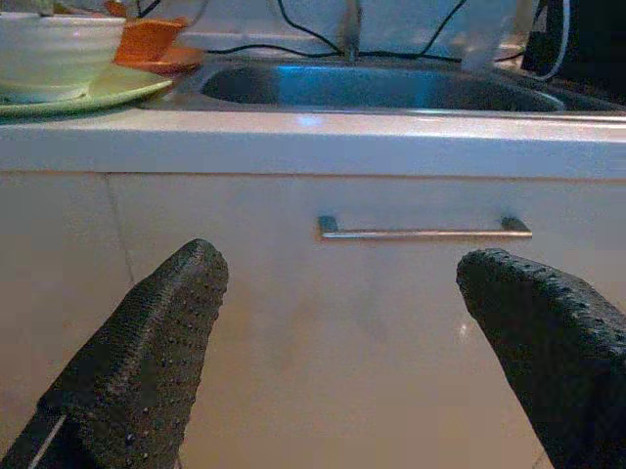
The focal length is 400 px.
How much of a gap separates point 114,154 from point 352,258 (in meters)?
0.229

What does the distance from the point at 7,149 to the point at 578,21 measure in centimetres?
72.1

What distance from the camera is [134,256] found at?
0.376 meters

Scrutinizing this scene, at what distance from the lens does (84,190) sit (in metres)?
0.333

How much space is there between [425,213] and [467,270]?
10.75 inches

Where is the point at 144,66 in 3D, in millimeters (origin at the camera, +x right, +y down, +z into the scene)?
(-231, -229, 535)

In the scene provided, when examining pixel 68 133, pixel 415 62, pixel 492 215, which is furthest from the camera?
pixel 415 62

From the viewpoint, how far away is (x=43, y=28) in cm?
29.9

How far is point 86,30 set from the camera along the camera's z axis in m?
0.322

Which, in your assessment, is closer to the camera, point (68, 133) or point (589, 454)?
point (589, 454)

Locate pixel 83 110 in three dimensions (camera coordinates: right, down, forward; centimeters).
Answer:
(-19.7, -10.7, 33.7)

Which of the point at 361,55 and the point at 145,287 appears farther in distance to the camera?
the point at 361,55

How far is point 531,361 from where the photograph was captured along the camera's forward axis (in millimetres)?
75

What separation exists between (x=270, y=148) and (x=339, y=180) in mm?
66

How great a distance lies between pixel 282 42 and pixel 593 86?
1.719 feet

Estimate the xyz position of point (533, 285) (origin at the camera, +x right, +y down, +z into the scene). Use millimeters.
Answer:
(42, 10, 75)

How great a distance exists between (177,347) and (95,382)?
0.018 meters

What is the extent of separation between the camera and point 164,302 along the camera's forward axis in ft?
0.238

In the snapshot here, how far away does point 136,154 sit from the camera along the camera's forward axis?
320 millimetres

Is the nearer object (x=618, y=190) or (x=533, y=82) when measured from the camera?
(x=618, y=190)

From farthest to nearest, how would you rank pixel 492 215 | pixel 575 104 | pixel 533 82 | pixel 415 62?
pixel 415 62 > pixel 533 82 > pixel 575 104 > pixel 492 215

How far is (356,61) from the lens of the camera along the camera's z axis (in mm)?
747

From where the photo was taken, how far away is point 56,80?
33.9 cm
